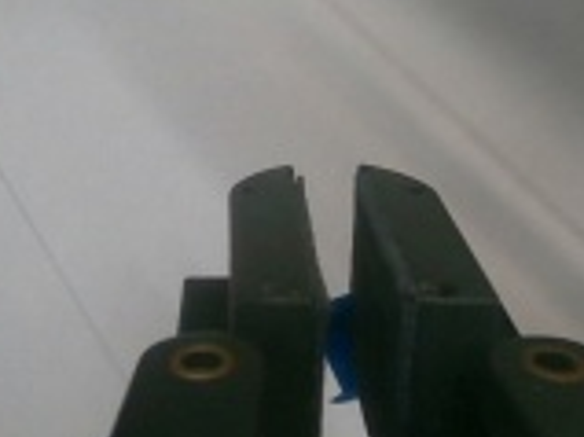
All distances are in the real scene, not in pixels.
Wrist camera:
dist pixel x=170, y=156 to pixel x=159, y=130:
8 mm
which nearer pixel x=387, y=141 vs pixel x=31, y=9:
pixel x=387, y=141
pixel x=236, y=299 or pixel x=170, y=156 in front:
pixel x=236, y=299
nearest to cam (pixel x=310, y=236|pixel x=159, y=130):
pixel x=310, y=236
